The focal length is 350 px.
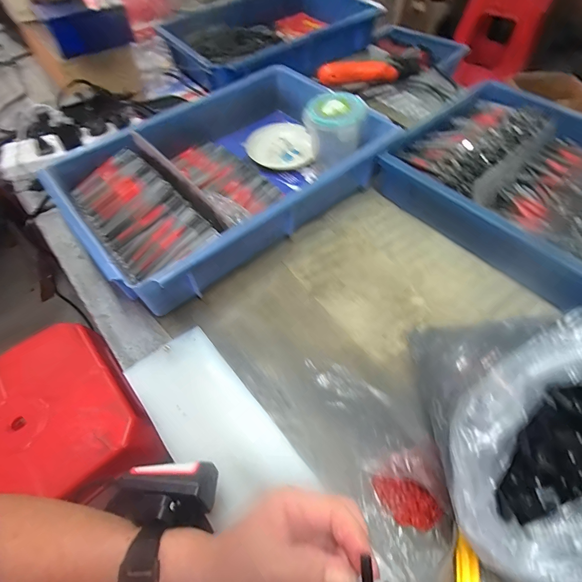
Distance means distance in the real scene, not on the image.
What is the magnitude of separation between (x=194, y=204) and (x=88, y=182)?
0.177 metres

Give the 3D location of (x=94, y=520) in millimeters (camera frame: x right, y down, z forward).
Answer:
(-147, 172, 261)

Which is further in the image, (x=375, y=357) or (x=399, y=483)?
(x=375, y=357)

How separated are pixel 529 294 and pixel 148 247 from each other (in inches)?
18.36

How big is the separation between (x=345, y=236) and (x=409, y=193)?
108mm

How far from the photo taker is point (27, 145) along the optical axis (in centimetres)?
57.9

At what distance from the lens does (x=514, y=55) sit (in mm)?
1559

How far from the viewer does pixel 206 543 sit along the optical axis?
229mm

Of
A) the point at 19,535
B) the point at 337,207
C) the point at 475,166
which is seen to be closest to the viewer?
the point at 19,535

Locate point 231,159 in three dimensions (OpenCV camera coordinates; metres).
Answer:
(-0.093, -0.206, 0.545)

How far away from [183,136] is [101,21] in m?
0.278

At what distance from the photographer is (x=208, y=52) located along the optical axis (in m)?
0.715

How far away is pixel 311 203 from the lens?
45.4cm

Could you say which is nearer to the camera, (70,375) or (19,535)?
(19,535)

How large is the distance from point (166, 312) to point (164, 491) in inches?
8.34

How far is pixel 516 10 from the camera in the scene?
4.932 ft

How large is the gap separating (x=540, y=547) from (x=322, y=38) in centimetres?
84.8

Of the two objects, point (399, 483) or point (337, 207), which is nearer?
point (399, 483)

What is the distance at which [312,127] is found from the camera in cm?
48.8

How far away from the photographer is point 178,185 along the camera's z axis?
1.489 feet

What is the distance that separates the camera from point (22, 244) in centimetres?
121.8

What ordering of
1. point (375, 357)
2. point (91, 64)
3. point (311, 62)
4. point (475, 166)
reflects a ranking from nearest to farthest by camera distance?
point (375, 357) → point (475, 166) → point (91, 64) → point (311, 62)

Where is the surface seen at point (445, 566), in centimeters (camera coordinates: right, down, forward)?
(12.4, 22.0, 27.7)
